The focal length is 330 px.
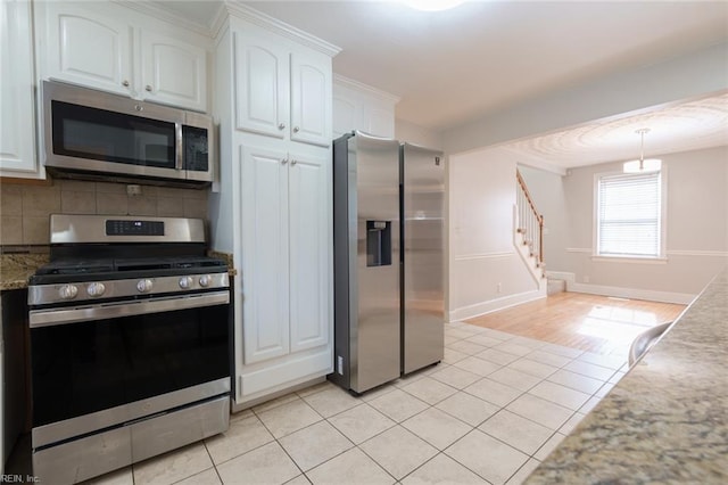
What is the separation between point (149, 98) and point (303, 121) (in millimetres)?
925

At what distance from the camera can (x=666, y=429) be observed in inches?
15.7

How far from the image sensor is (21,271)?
178 cm

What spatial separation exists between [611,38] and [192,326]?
3.32 m

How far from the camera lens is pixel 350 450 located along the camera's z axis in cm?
178

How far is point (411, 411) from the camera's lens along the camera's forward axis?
7.11 feet

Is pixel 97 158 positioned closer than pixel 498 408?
Yes

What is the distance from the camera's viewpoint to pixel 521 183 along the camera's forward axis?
559 cm

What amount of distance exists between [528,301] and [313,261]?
4.52 meters

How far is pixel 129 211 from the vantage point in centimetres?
214

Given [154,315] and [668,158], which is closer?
[154,315]

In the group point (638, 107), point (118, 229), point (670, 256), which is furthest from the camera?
point (670, 256)

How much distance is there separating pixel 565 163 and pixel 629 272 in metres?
2.28

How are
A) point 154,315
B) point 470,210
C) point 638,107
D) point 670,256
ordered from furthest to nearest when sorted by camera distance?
point 670,256
point 470,210
point 638,107
point 154,315

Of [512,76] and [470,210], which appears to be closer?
[512,76]

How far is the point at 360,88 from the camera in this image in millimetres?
3010

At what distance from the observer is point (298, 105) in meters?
2.29

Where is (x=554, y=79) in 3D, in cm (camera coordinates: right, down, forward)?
(169, -145, 292)

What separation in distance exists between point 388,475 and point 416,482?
0.45ft

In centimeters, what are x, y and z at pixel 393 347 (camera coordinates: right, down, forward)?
(22, 81, 254)

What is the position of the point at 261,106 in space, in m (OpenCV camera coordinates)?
(-0.66, -0.88, 2.12)

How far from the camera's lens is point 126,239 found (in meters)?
2.05

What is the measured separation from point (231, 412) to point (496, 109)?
379 cm
